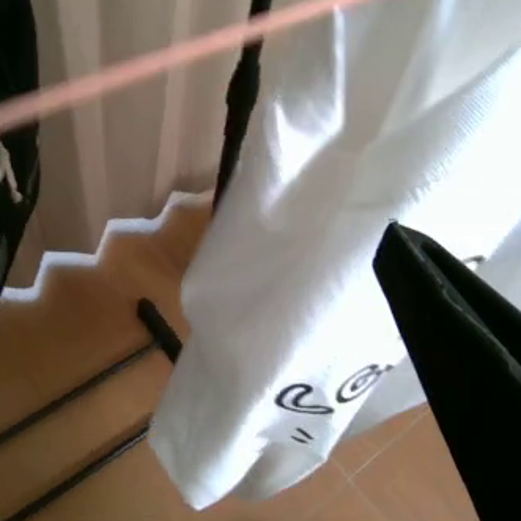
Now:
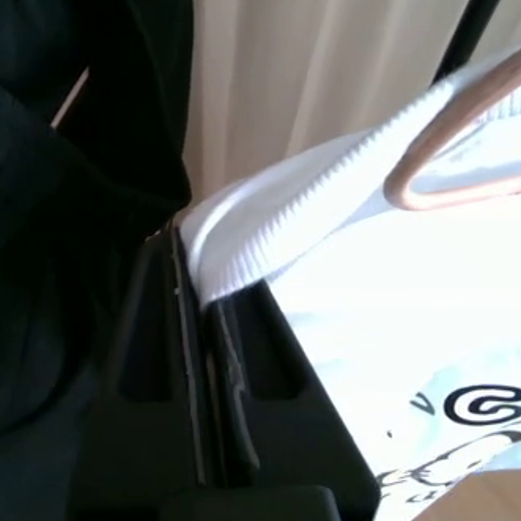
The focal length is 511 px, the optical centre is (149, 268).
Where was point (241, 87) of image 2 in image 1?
[93, 55]
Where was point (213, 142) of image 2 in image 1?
[74, 113]
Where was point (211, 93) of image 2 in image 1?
[64, 61]
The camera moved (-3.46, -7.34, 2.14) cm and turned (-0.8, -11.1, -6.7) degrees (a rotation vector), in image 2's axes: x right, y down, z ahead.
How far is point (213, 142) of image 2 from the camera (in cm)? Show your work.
In image 1: (74, 113)
Lens distortion: small
Corrected for the turn = (74, 113) rotated by (0.8, 11.1, 6.7) degrees = (192, 104)
Disparity in y = 104 - 142 = -38 px
Pixels from centre = 104 - 268 = -164 px
Depth = (focal length * move down - pixels from centre * move ahead) / disparity = (511 * (-7.34) - (-164) * 2.14) / (-38) = (-3750.74 - (-350.96)) / (-38) = -3399.78 / (-38) = 89.5 cm
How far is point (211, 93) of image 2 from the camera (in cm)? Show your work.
In image 1: (64, 61)
Lens distortion: small
Corrected for the turn = (64, 61) rotated by (0.8, 11.1, 6.7) degrees = (188, 52)
Disparity in y = 52 - 93 = -41 px
Pixels from centre = 52 - 268 = -216 px
Depth = (focal length * move down - pixels from centre * move ahead) / disparity = (511 * (-7.34) - (-216) * 2.14) / (-41) = (-3750.74 - (-462.24)) / (-41) = -3288.5 / (-41) = 80.2 cm
